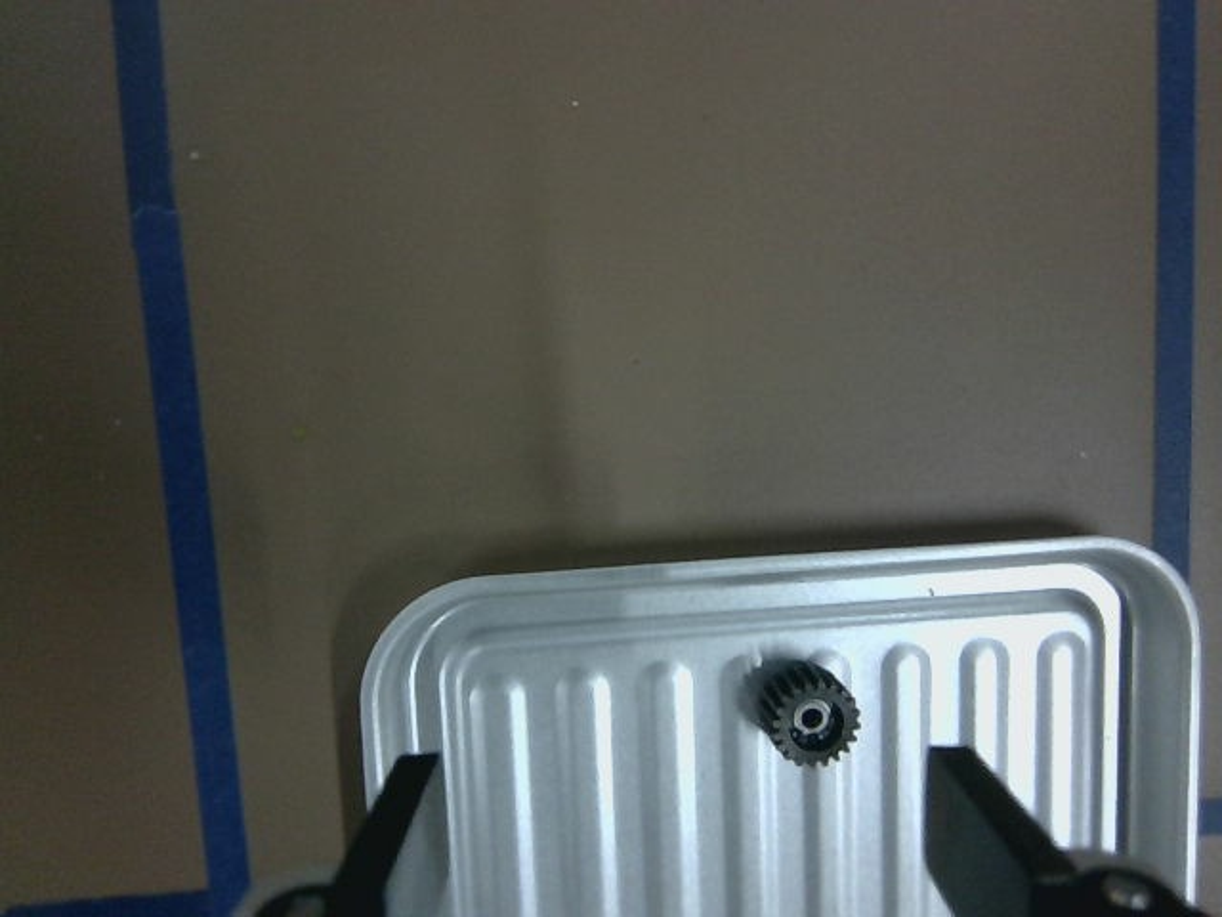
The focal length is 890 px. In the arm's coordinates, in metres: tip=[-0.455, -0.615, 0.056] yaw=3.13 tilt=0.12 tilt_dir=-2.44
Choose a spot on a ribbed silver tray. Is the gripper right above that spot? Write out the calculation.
Ribbed silver tray: at (575, 726)
Where the gripper would land: (644, 690)
Offset right in the picture ≈ -0.016 m
Offset up in the picture ≈ -0.007 m
Picture right, in the arm's axes = (cos(yaw), sin(yaw)) = (cos(3.13), sin(3.13)) = (-1.000, 0.012)
Picture up, in the arm's axes = (-sin(yaw), cos(yaw)) = (-0.012, -1.000)
Move = offset right × picture right + offset up × picture up = -0.016 × (-1.000, 0.012) + (-0.007) × (-0.012, -1.000) = (0.016, 0.007) m
Target = tip + move = (-0.455, -0.615) + (0.016, 0.007) = (-0.439, -0.608) m
Length of the move = √(0.016² + 0.007²) = 0.017 m
Lined up (within 0.02 m)? 0.017 < 0.02, so yes
